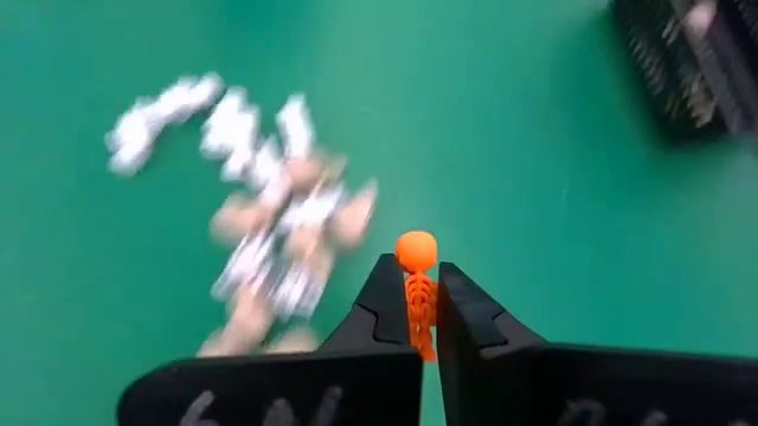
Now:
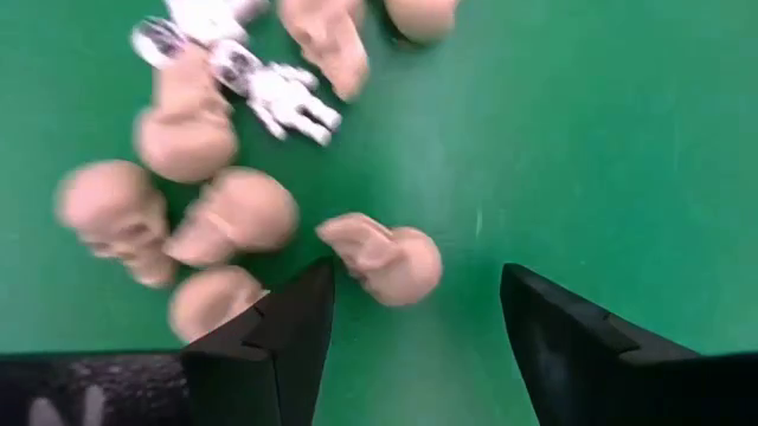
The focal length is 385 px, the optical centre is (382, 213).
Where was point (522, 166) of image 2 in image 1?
hidden
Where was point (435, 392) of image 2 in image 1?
out of view
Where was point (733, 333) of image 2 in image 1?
hidden
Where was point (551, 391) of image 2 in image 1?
on the gripper
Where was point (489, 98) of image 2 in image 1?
hidden
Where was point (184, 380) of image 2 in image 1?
on the gripper
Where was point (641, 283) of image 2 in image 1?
hidden
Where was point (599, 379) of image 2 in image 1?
on the gripper
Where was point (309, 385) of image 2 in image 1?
on the gripper
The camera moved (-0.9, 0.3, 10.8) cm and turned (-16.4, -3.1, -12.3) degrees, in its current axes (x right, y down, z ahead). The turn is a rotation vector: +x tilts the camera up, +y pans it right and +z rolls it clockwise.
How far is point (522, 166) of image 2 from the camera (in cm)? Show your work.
In image 1: hidden, so can't triangulate
Estimated depth ≈ 10.8 cm
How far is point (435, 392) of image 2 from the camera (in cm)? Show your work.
In image 1: out of view, so can't triangulate
Estimated depth ≈ 10.9 cm
